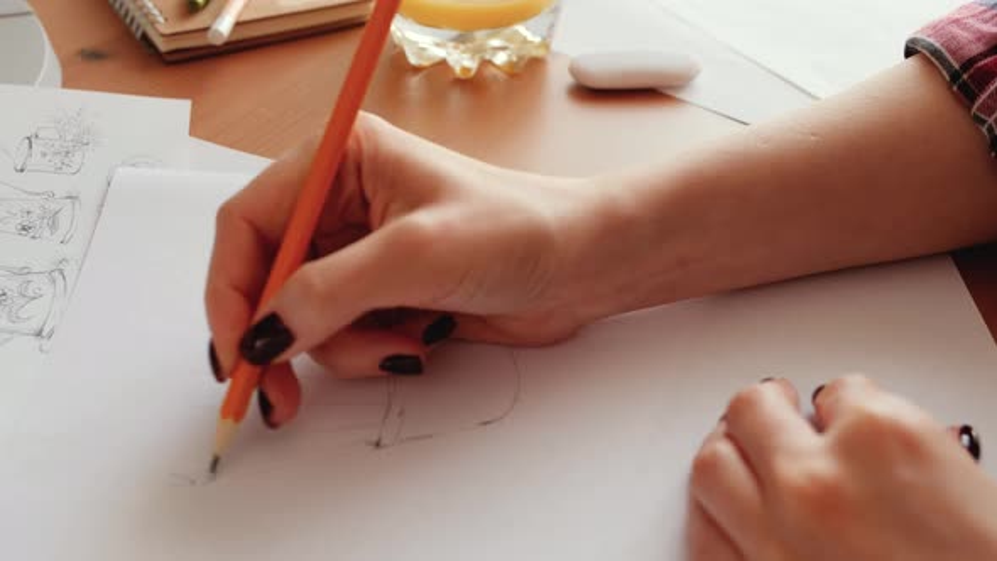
the white eraser @ (634,70) span:
2.3 inches.
the white eraser @ (634,70) depth (from camera):
27.5 inches.
